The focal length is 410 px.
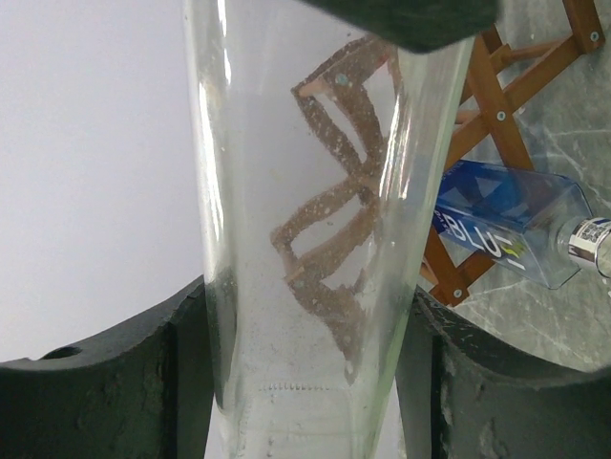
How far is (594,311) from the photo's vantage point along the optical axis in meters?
0.316

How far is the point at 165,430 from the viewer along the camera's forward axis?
0.083 metres

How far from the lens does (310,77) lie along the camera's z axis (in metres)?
0.076

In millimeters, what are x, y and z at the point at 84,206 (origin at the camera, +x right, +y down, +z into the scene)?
(-287, -30, 551)

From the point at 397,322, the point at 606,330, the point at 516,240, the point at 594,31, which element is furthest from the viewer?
the point at 594,31

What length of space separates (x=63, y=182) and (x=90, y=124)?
0.272ft

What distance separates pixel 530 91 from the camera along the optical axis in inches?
13.23

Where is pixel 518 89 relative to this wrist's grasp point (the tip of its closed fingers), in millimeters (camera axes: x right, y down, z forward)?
(176, -135, 184)

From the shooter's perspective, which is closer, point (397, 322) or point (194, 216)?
point (397, 322)

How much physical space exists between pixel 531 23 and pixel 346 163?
0.452 metres

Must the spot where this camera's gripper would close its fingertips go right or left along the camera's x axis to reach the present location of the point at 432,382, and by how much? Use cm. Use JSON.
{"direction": "right", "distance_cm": 2.3}

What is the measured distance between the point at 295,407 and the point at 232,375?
0.019 metres

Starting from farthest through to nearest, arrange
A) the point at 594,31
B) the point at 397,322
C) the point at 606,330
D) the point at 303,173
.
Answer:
the point at 594,31 → the point at 606,330 → the point at 397,322 → the point at 303,173

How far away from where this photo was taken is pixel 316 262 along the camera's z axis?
0.092 metres

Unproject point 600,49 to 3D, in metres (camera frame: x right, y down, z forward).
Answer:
(0.250, -0.153, 0.333)

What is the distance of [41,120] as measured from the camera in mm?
543

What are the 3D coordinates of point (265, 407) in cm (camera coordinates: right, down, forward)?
(-1.0, 4.8, 11.0)

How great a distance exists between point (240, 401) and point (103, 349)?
43mm

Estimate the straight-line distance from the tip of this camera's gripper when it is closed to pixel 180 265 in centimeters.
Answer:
45.7

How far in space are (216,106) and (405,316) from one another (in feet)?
0.238

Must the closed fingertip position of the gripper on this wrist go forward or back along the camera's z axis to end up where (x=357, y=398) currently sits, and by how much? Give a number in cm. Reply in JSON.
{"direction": "back", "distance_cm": 3.8}

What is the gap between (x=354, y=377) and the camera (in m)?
0.108

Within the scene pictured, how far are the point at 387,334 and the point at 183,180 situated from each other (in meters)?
0.525

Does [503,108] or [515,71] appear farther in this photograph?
[515,71]

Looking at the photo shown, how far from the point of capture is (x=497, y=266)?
43.0 centimetres

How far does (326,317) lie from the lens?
3.89 inches

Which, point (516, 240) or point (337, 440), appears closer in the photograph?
point (337, 440)
